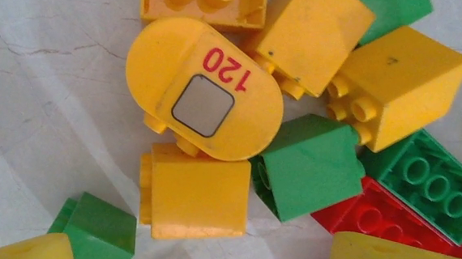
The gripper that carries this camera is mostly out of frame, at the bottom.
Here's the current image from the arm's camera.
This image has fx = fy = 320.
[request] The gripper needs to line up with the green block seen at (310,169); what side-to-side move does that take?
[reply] Approximately 4.5 centimeters to the right.
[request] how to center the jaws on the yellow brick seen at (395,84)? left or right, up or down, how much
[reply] You'd go 7.5 centimeters to the right and 3.5 centimeters up.
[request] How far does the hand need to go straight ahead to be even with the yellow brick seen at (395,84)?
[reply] 4.8 centimeters along the approach axis.
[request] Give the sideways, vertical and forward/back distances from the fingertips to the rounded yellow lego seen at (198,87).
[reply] Roughly 0.1 centimeters to the left, 3.5 centimeters up and 4.2 centimeters forward.
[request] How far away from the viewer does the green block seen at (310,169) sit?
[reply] It's 12.9 centimeters away.
